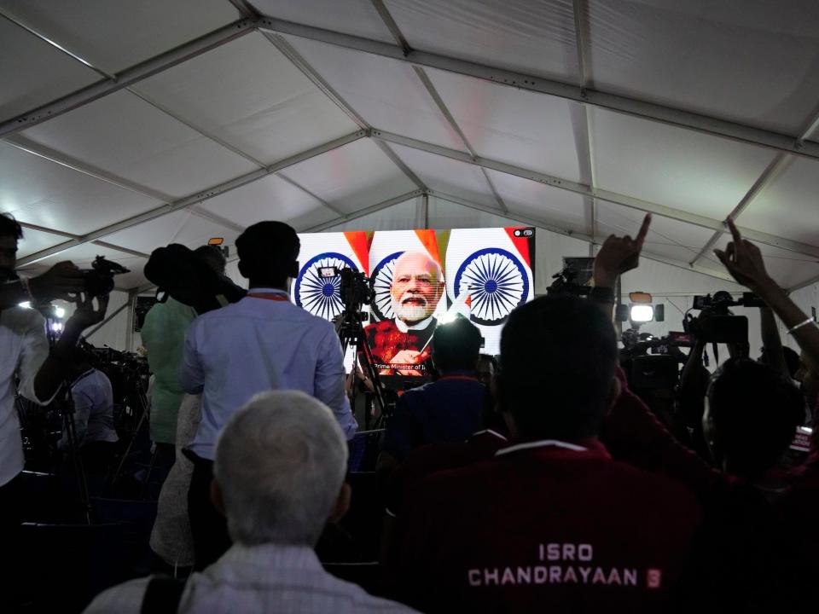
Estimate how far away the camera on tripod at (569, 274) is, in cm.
275.4
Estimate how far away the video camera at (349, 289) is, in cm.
344.1
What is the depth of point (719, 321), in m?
2.17
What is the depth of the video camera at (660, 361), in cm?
201.6
